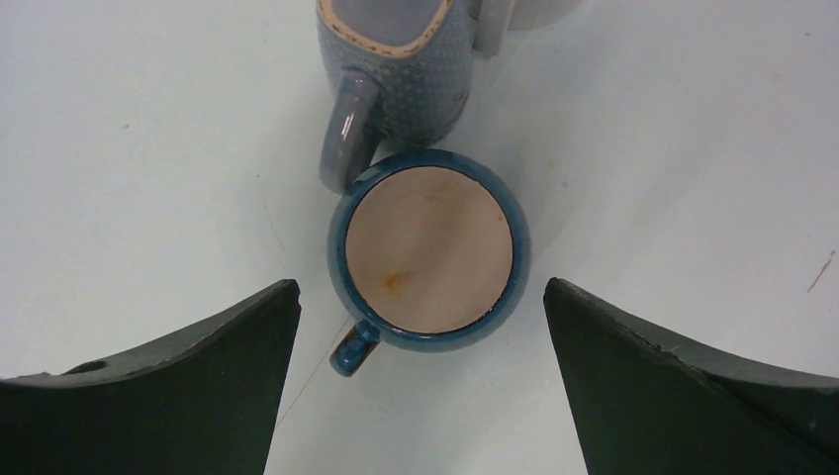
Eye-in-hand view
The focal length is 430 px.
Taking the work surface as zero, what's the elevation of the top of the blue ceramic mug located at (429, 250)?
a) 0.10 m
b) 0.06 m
b) 0.06 m

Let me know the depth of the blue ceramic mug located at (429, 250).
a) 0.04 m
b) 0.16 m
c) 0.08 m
b) 0.16 m

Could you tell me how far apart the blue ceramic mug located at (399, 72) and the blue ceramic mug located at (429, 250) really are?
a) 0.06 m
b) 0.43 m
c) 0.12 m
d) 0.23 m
a) 0.06 m

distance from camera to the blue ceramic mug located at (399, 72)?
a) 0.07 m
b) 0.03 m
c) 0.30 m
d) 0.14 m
d) 0.14 m

